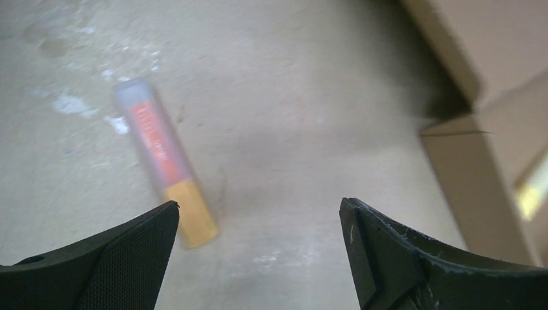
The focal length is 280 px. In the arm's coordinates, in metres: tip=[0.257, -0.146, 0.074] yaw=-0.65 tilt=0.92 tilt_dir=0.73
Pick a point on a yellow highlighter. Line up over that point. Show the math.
Yellow highlighter: at (164, 158)
Going straight down, the gripper lands at: (245, 194)
Error right in the image ~ -0.057 m
Error up in the image ~ 0.025 m
Image right, in the arm's axes = (cos(yaw), sin(yaw)) = (cos(-0.65), sin(-0.65)) = (0.796, -0.605)
Image up, in the arm's axes = (-sin(yaw), cos(yaw)) = (0.605, 0.796)
Move = error right * image right + error up * image up = -0.057 * (0.796, -0.605) + 0.025 * (0.605, 0.796) = (-0.030, 0.054) m
Goal = tip + move = (0.257, -0.146) + (-0.030, 0.054) = (0.227, -0.092) m
Distance to move = sqrt((-0.030)**2 + 0.054**2) = 0.062 m
Lined up to begin with (within 0.02 m)? 0.062 >= 0.02, so no
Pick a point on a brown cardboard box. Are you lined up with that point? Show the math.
Brown cardboard box: at (486, 35)
Going straight down, the gripper lands at: (245, 194)
Error right in the image ~ 0.170 m
Error up in the image ~ 0.120 m
Image right, in the arm's axes = (cos(yaw), sin(yaw)) = (cos(-0.65), sin(-0.65)) = (0.796, -0.605)
Image up, in the arm's axes = (-sin(yaw), cos(yaw)) = (0.605, 0.796)
Move = error right * image right + error up * image up = 0.170 * (0.796, -0.605) + 0.120 * (0.605, 0.796) = (0.208, -0.007) m
Goal = tip + move = (0.257, -0.146) + (0.208, -0.007) = (0.465, -0.153) m
Distance to move = sqrt(0.208**2 + (-0.007)**2) = 0.208 m
Lined up (within 0.02 m)? 0.208 >= 0.02, so no
